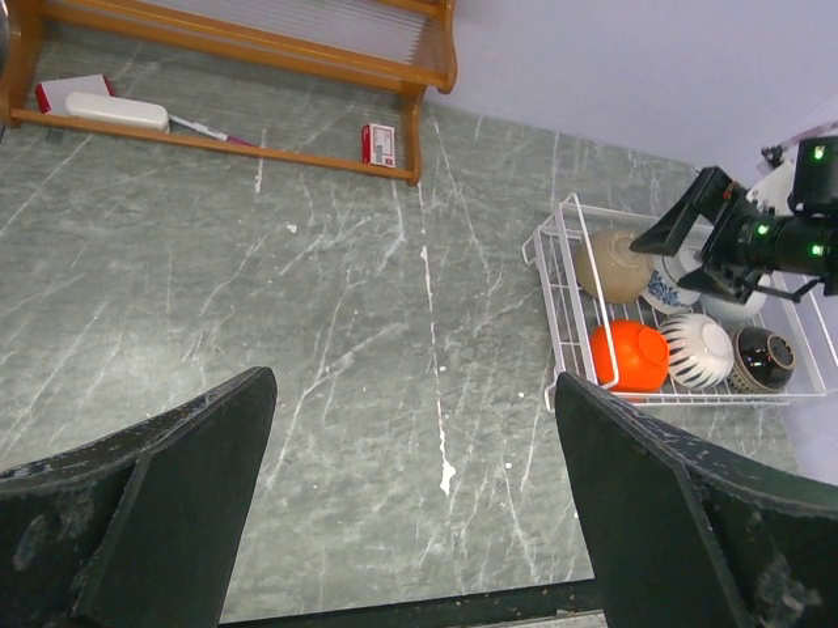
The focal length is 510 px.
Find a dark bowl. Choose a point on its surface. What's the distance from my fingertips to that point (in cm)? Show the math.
Where the fingertips would meet: pixel (421, 382), depth ≈ 14.9 cm
Dark bowl: pixel (764, 366), depth ≈ 72.2 cm
Forward = object depth - fingertip depth = 72.2 - 14.9 = 57.3 cm
Right of the fingertips ≈ 49.2 cm
Down from the fingertips ≈ 5.2 cm
Distance = sqrt(forward^2 + right^2 + down^2) = sqrt(57.3^2 + 49.2^2 + 5.2^2) = 75.7 cm
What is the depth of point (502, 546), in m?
0.58
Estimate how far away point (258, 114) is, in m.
0.70
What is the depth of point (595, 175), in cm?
89.6
